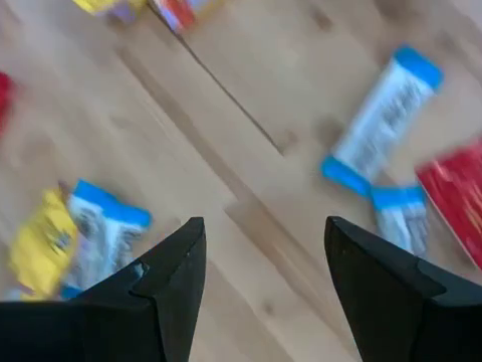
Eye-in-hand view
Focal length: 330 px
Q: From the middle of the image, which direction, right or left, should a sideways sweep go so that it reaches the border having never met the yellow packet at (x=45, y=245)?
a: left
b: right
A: b
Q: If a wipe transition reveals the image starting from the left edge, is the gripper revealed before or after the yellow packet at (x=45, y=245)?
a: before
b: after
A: b
